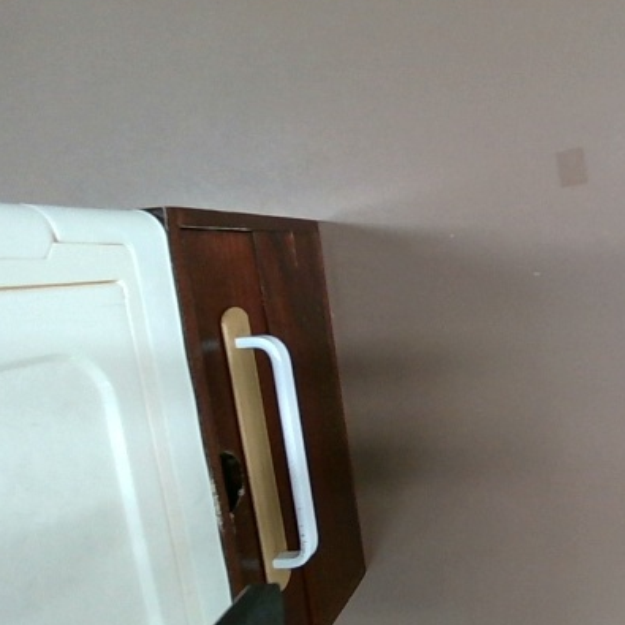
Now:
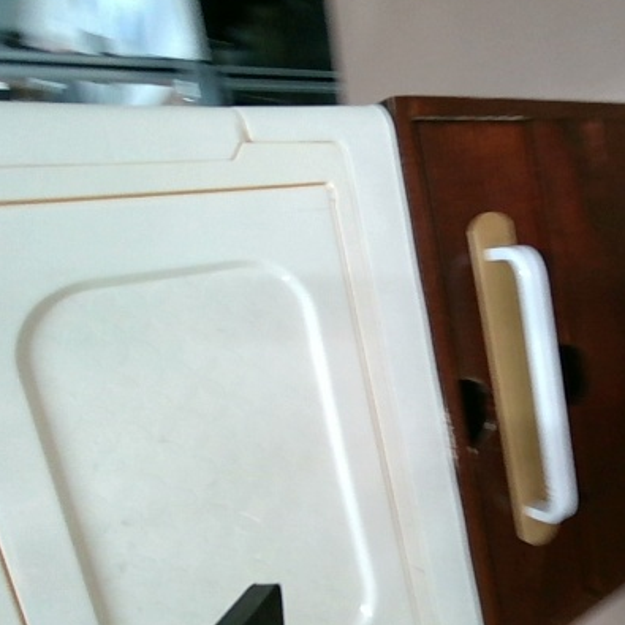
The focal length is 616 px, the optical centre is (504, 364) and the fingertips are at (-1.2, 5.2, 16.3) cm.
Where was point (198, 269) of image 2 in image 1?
[15, 365]
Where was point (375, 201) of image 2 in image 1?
[155, 298]
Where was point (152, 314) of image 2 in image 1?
out of view
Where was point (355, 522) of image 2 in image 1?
[150, 600]
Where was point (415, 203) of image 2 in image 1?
[184, 299]
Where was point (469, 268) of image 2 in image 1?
[222, 354]
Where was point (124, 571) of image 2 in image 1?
out of view
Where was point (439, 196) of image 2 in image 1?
[199, 294]
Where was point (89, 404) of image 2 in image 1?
out of view
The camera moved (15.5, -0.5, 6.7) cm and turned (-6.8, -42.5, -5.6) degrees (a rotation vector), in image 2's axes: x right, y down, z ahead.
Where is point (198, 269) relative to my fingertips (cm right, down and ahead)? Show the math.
Same point in image 1: (15, 365)
Lens distortion: small
Corrected for the turn = (15, 365) rotated by (6.8, 42.5, 5.6) degrees = (551, 278)
Shift in x = 551 - 198 = 353 px
Pixels from centre = 551 - 504 = 47 px
Depth = (focal length * move right - pixels from centre * move ahead) / shift = (616 * 15.5 - 47 * 6.7) / 353 = (9548 - 314.9) / 353 = 9233.1 / 353 = 26.2 cm
Right of the camera = (x - centre x) * depth / focal length = (198 - 504) * 26.2 / 616 = -13.0 cm
Down from the camera = (y - centre y) * depth / focal length = (269 - 364) * 26.2 / 616 = -4.0 cm
Offset = (right, down, depth) - fingertips = (-13.0, -4.0, 26.2) - (-1.2, 5.2, 16.3) = (-11.8, -9.2, 9.9) cm
Would closing now pinch that exact spot? no
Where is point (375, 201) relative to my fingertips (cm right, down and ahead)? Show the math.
Same point in image 1: (155, 298)
Lens distortion: small
Corrected for the turn = (155, 298) rotated by (6.8, 42.5, 5.6) degrees = (655, 222)
Shift in x = 655 - 375 = 280 px
Pixels from centre = 655 - 504 = 151 px
Depth = (focal length * move right - pixels from centre * move ahead) / shift = (616 * 15.5 - 151 * 6.7) / 280 = (9548 - 1011.7) / 280 = 8536.3 / 280 = 30.5 cm
Right of the camera = (x - centre x) * depth / focal length = (375 - 504) * 30.5 / 616 = -6.4 cm
Down from the camera = (y - centre y) * depth / focal length = (201 - 364) * 30.5 / 616 = -8.1 cm
Offset = (right, down, depth) - fingertips = (-6.4, -8.1, 30.5) - (-1.2, 5.2, 16.3) = (-5.2, -13.3, 14.2) cm
Would closing now pinch that exact spot? no
